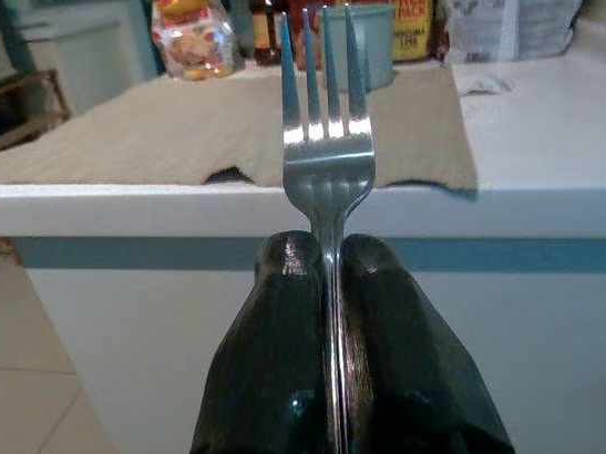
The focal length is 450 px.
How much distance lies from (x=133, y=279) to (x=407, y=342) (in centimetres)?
32.0

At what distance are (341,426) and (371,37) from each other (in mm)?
440

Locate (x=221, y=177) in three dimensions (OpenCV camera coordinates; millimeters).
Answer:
(-56, -33, 304)

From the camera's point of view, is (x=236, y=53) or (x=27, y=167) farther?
(x=236, y=53)

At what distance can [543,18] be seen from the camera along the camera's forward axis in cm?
51.4

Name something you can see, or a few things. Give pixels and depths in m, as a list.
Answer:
- fork (325, 134): 0.126 m

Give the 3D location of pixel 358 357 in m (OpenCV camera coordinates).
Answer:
(0.008, 0.020, 0.070)

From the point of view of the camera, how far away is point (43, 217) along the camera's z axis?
1.022 ft

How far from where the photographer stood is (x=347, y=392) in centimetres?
7.4

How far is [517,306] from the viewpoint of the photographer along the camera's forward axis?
31.7cm

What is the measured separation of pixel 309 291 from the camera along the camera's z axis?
0.08 m

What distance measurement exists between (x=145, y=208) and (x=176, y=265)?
2.19 inches

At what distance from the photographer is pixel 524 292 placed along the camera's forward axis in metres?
0.31

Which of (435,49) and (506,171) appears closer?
(506,171)

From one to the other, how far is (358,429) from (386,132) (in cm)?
31.6

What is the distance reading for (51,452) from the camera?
0.95 meters

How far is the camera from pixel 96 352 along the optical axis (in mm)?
403

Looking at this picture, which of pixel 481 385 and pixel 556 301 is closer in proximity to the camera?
pixel 481 385
